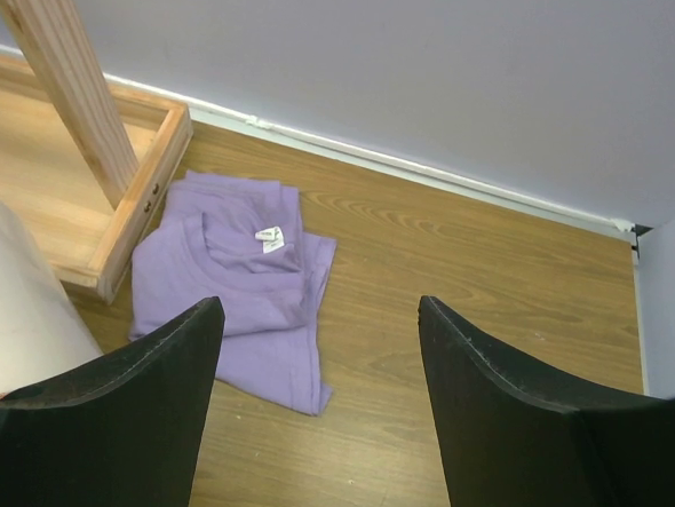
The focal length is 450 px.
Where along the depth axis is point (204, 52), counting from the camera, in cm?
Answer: 51.7 cm
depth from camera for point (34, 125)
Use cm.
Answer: 52.6 cm
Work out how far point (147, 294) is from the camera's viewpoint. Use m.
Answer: 0.430 m
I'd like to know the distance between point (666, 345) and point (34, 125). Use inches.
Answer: 31.3 in
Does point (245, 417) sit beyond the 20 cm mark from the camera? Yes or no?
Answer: yes
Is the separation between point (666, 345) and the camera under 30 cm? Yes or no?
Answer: no
